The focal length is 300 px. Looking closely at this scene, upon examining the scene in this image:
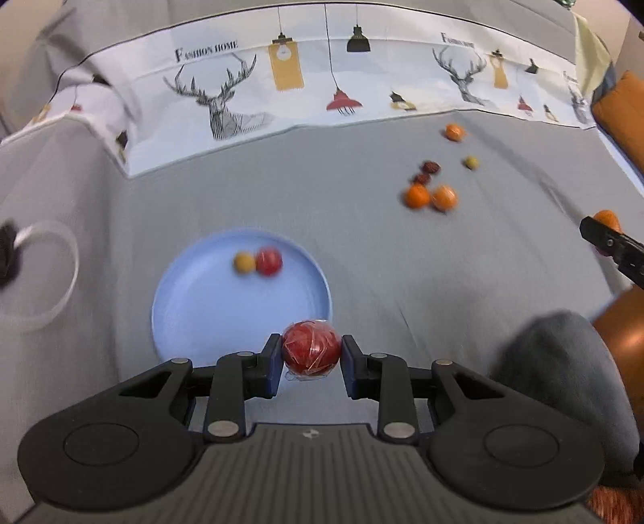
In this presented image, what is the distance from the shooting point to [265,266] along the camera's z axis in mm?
338

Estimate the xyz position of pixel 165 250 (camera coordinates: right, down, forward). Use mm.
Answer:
(-202, -26, 373)

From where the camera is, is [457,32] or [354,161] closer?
[354,161]

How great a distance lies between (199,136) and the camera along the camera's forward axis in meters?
0.499

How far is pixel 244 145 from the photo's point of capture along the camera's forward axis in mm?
489

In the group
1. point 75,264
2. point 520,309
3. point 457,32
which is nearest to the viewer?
point 75,264

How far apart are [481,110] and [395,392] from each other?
2.529 feet

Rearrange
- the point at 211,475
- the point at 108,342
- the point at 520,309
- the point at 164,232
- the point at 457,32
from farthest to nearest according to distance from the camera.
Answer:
1. the point at 457,32
2. the point at 164,232
3. the point at 520,309
4. the point at 108,342
5. the point at 211,475

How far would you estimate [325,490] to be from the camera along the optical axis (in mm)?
43

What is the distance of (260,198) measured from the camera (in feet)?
1.391

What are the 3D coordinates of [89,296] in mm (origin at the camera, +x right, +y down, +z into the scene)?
(-248, 30, 262)

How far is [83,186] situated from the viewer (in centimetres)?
29.5

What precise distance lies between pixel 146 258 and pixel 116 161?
8.10 inches

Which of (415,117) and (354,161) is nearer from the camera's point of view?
(354,161)

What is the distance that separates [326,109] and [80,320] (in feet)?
1.838

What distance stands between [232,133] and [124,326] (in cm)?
38.7

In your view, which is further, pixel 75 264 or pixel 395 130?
pixel 395 130

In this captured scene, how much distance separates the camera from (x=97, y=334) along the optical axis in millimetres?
257

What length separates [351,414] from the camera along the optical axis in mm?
275

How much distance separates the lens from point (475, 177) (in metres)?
0.468

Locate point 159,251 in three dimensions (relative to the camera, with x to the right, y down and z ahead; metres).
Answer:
(-0.211, -0.025, 0.372)

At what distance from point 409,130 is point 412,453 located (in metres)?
0.597

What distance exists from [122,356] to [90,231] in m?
0.158
